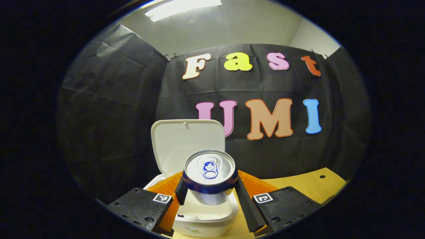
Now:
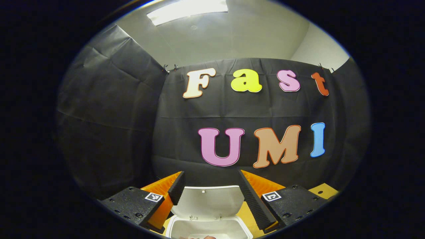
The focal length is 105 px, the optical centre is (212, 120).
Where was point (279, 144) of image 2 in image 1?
[271, 115]
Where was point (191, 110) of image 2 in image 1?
[189, 88]
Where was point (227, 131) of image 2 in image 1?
[221, 103]
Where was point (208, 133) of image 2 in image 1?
[204, 107]
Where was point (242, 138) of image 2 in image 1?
[235, 110]
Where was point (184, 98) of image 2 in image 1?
[183, 79]
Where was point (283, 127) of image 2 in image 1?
[274, 99]
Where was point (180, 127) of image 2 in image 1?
[180, 104]
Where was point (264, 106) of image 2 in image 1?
[254, 82]
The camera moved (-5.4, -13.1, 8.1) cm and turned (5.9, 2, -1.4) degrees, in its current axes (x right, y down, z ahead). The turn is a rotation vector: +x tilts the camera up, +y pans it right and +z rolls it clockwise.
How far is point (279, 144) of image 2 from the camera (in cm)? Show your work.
Same point in image 1: (271, 115)
Lens distortion: too large to triangulate
Estimated depth: about 55.2 cm
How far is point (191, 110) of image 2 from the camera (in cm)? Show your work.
Same point in image 1: (189, 88)
Lens distortion: too large to triangulate
Estimated depth: about 75.9 cm
